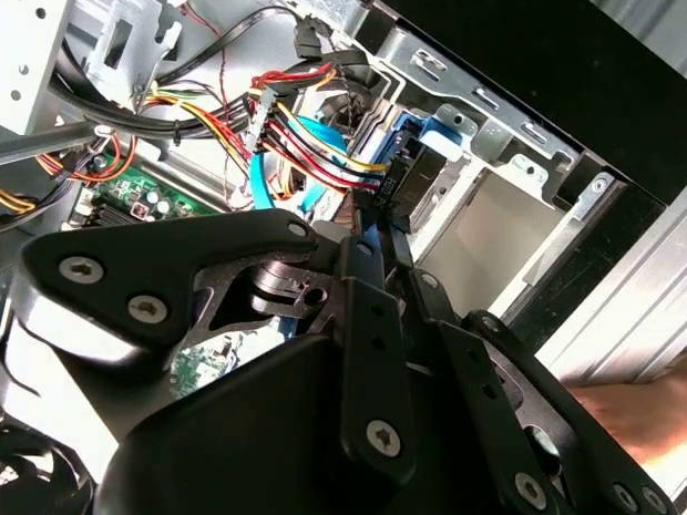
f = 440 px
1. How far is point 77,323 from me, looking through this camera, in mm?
64 millimeters
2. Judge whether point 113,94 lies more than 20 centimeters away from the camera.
yes
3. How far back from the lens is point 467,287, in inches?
10 inches
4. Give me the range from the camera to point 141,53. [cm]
24 centimeters
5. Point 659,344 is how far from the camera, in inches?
15 inches
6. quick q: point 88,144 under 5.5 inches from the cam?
no
